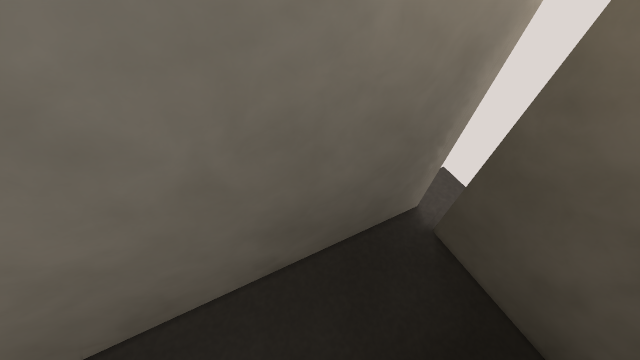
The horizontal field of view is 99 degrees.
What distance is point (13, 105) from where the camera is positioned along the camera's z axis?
2.283ft

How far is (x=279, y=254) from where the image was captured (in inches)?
81.48

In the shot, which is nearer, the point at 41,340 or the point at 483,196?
the point at 41,340

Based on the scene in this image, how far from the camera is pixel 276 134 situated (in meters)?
1.196

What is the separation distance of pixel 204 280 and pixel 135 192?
966mm

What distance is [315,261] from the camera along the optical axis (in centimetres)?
234.2

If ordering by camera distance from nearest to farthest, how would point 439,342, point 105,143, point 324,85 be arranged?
point 105,143 < point 324,85 < point 439,342

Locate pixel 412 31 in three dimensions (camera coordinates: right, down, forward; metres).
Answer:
(0.391, -0.627, 1.153)

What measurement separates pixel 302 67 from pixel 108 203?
2.939 feet

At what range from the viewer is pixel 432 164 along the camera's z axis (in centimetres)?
225.7

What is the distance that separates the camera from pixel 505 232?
77.45 inches

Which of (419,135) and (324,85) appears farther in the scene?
(419,135)

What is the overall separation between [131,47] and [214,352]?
75.22 inches

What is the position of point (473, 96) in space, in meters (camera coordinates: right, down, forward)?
(1.006, -0.547, 1.788)

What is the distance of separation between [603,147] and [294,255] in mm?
1987

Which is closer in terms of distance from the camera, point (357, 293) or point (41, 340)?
point (41, 340)

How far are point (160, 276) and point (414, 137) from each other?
1.745 meters

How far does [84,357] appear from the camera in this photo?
1.760 m

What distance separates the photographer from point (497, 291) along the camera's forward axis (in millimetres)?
2192

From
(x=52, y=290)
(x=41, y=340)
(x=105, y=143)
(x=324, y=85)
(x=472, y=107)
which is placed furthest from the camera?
(x=472, y=107)

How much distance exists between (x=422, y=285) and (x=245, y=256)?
1479 mm

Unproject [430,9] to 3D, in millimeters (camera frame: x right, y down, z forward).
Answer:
(452, -698, 1117)

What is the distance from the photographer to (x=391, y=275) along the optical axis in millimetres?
2319
